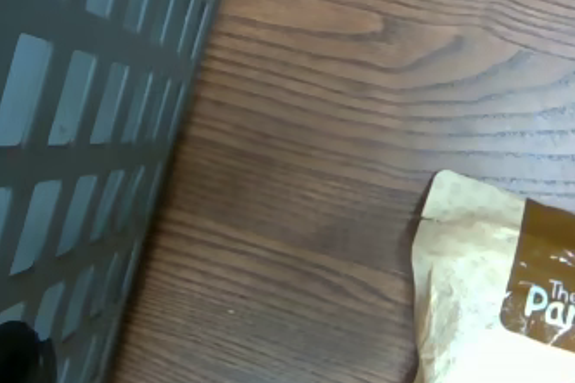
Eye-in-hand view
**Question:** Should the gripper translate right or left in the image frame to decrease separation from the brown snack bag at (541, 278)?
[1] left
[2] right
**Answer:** [2]

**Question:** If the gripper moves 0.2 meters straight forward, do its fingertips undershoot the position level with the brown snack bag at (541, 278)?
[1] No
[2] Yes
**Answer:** [1]

